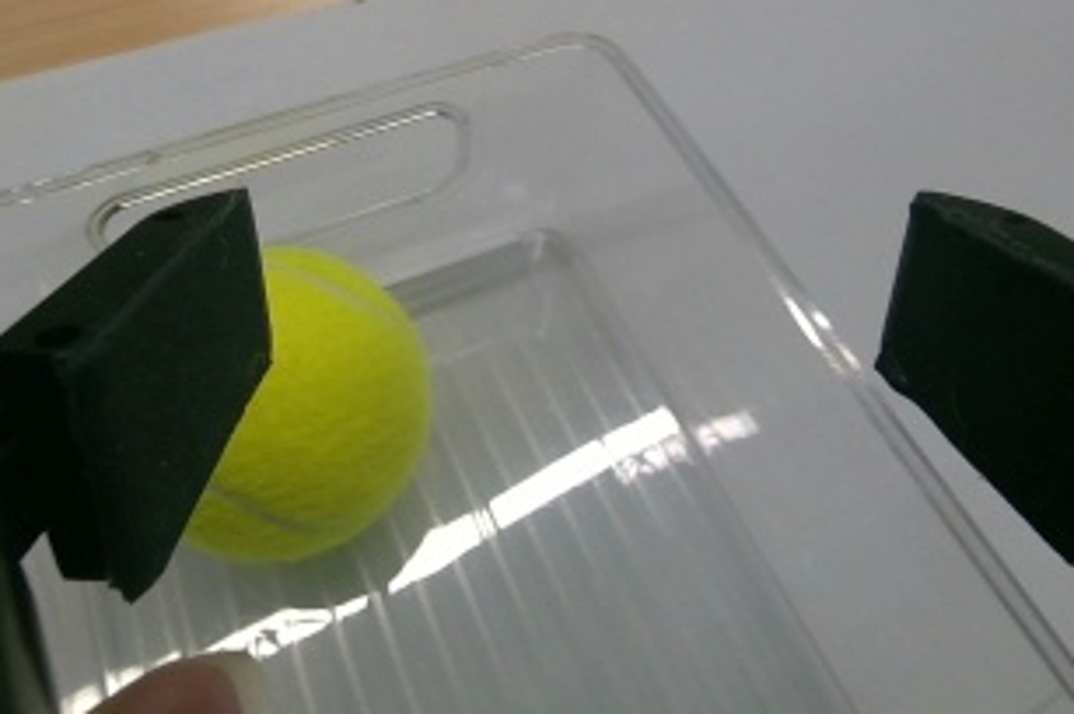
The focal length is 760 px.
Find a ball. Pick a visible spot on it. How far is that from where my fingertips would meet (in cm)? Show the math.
Where the fingertips would meet: pixel (561, 265), depth ≈ 10.8 cm
Ball: pixel (313, 404), depth ≈ 14.2 cm
Forward = object depth - fingertip depth = 14.2 - 10.8 = 3.4 cm
Right of the fingertips ≈ -4.5 cm
Down from the fingertips ≈ 2.4 cm
Straight-line distance = √(forward² + right² + down²) = √(3.4² + (-4.5)² + 2.4²) = 6.1 cm
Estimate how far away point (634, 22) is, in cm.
28.6
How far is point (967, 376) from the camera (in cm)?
8.6
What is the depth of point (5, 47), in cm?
29.8
